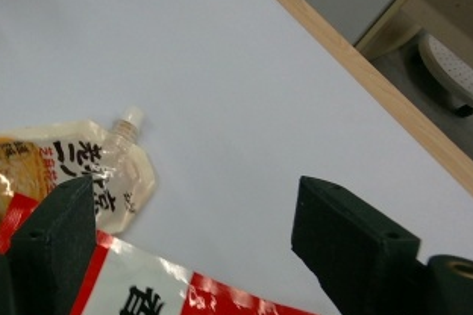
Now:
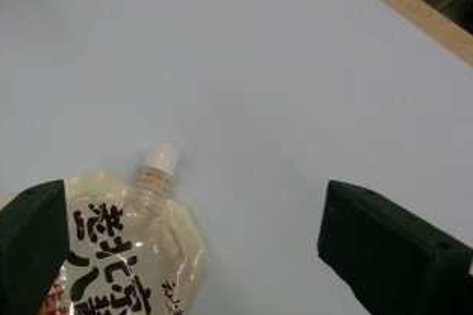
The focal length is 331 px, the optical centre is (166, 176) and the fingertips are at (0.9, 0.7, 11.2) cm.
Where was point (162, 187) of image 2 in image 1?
[130, 134]
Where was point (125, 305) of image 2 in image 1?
[98, 204]
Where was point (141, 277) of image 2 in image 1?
[110, 190]
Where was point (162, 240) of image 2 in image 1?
[126, 168]
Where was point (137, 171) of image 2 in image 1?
[114, 123]
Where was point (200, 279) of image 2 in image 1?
[151, 195]
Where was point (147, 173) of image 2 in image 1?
[121, 124]
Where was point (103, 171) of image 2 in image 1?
[91, 121]
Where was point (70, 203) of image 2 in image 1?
[65, 139]
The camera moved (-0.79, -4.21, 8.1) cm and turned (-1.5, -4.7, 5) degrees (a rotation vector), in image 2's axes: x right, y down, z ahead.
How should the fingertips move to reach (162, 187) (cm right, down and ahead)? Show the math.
In image 1: (130, 134)
Lens distortion: small
Corrected for the turn = (130, 134) rotated by (1.5, 4.7, -5) degrees = (153, 128)
Parallax in y = 128 - 187 = -59 px
Pixels from centre = 128 - 176 = -48 px
Depth = (focal length * move down - pixels from centre * move ahead) / parallax = (331 * (-4.21) - (-48) * 8.1) / (-59) = (-1393.51 - (-388.8)) / (-59) = -1004.71 / (-59) = 17.0 cm
Right of the camera = (x - centre x) * depth / focal length = (162 - 166) * 17.0 / 331 = -0.2 cm
Down from the camera = (y - centre y) * depth / focal length = (187 - 176) * 17.0 / 331 = 0.6 cm
Offset = (right, down, depth) - fingertips = (-0.2, 0.6, 17.0) - (0.9, 0.7, 11.2) = (-1.1, -0.1, 5.8) cm
If I closed now, would that point be between the fingertips? no
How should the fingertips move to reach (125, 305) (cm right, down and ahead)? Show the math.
In image 1: (98, 204)
Lens distortion: small
Corrected for the turn = (98, 204) rotated by (1.5, 4.7, -5) degrees = (128, 200)
Parallax in y = 200 - 305 = -105 px
Pixels from centre = 200 - 176 = 24 px
Depth = (focal length * move down - pixels from centre * move ahead) / parallax = (331 * (-4.21) - 24 * 8.1) / (-105) = (-1393.51 - 194.4) / (-105) = -1587.91 / (-105) = 15.1 cm
Right of the camera = (x - centre x) * depth / focal length = (125 - 166) * 15.1 / 331 = -1.9 cm
Down from the camera = (y - centre y) * depth / focal length = (305 - 176) * 15.1 / 331 = 5.9 cm
Offset = (right, down, depth) - fingertips = (-1.9, 5.9, 15.1) - (0.9, 0.7, 11.2) = (-2.8, 5.2, 3.9) cm
If I closed now, would that point be between the fingertips? no
